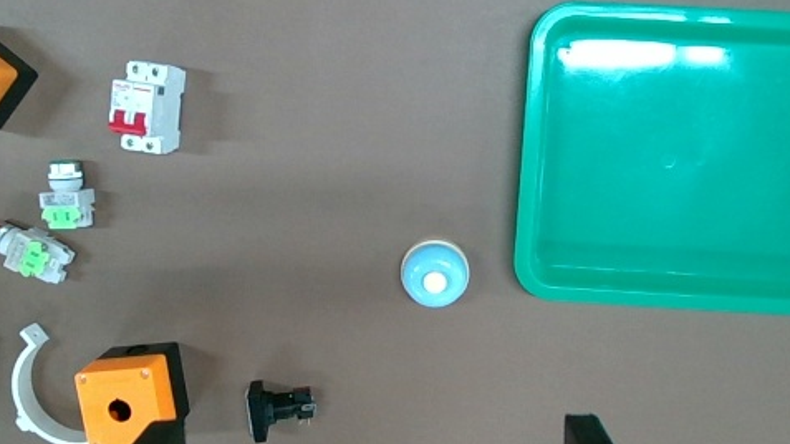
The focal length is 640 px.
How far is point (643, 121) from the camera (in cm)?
58.2
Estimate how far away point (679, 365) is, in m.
0.616
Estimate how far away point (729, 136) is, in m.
0.580
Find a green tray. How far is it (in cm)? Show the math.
Position in the image: (714, 158)
Endpoints: (709, 309), (727, 10)
Span in pixels = sqrt((727 - 709)**2 + (309 - 10)**2) = 300 px
Actual span ~ 26.4 cm
Depth = focal length * actual span / span in pixels = 640 * 26.4 / 300 = 56.3 cm
